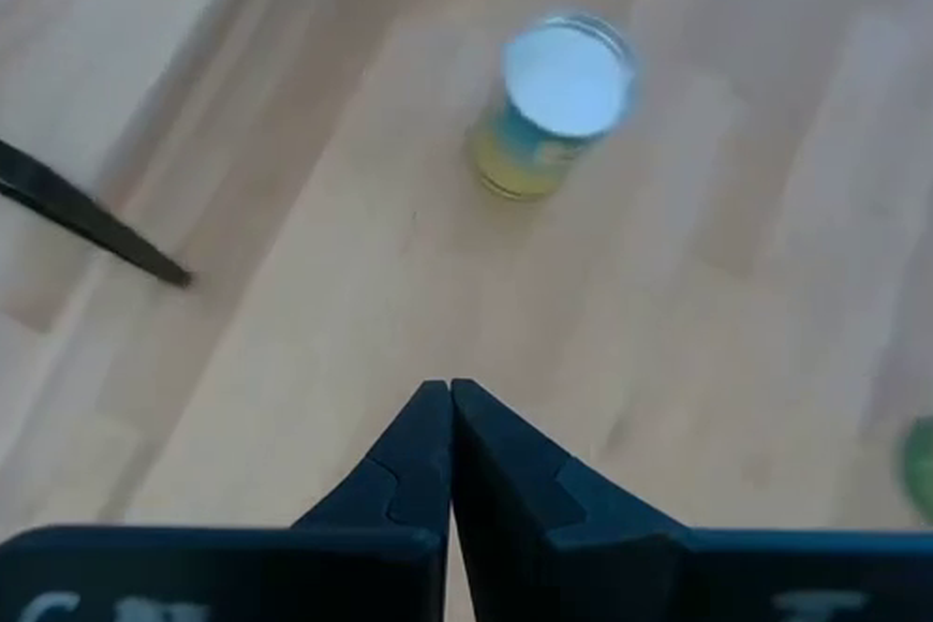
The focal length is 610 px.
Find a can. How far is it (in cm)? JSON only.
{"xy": [561, 105], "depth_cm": 30.0}
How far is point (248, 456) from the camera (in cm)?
35.4
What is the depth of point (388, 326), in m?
0.371
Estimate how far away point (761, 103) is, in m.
0.408
